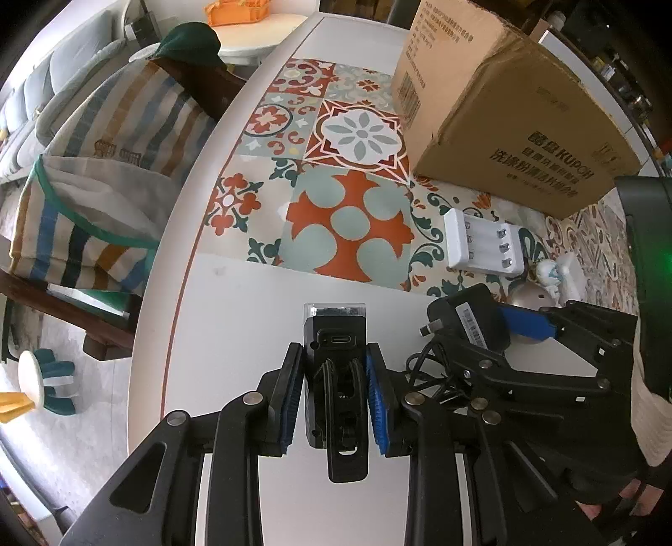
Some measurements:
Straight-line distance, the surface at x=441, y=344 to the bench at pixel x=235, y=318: 5.0 inches.
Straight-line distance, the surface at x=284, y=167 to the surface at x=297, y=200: 1.3 inches.
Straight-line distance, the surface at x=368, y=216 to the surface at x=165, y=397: 7.7 inches.
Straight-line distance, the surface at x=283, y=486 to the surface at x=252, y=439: 4.4 inches.
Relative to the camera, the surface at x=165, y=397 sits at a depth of 5.3 inches.
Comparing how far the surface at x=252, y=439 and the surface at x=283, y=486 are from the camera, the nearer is the surface at x=252, y=439.
